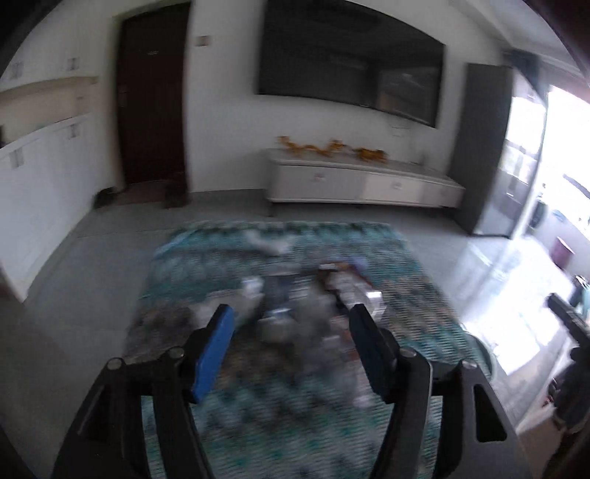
If you measured from the camera, would the point at (375, 194) or the point at (320, 314) be closer? the point at (320, 314)
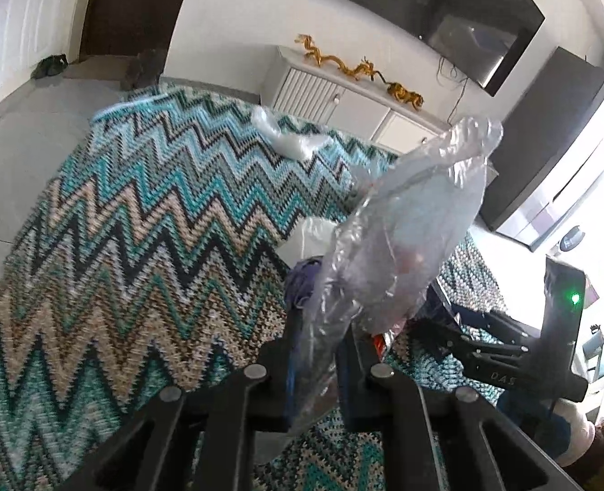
If you measured from the camera, would the point at (360, 102) or the point at (124, 171) be closer? the point at (124, 171)
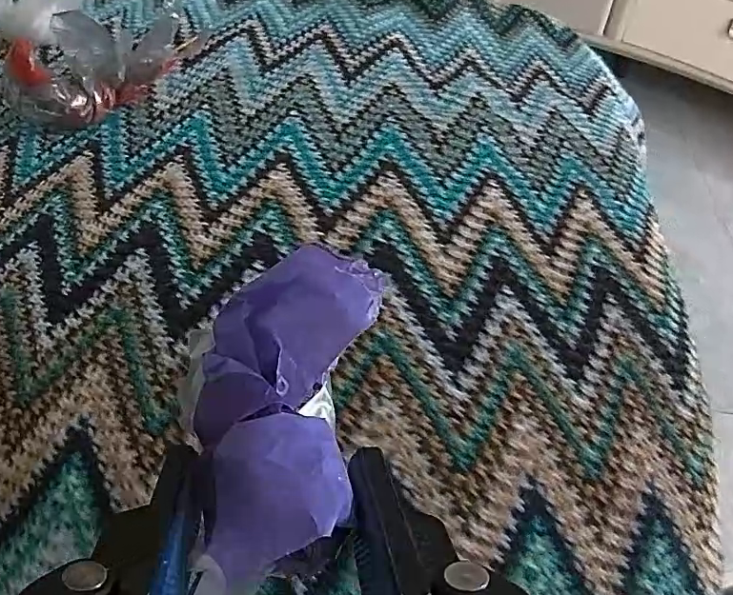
If you measured from the camera, would the point at (134, 298) or the point at (561, 574) be closer? the point at (561, 574)
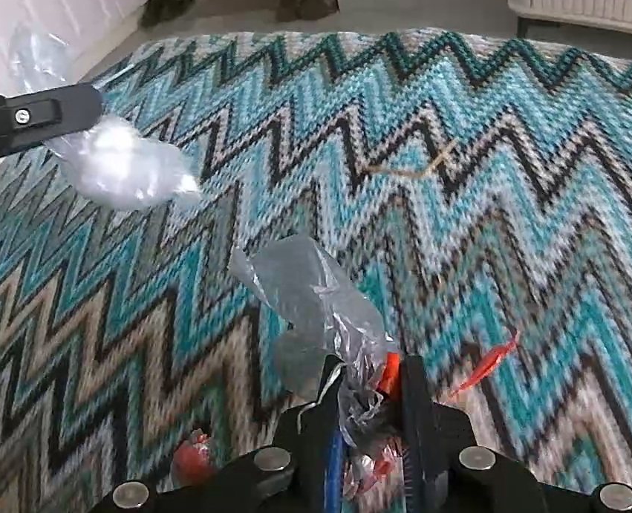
If you measured from the camera, would the point at (583, 384) or the point at (510, 252) be closer? the point at (583, 384)
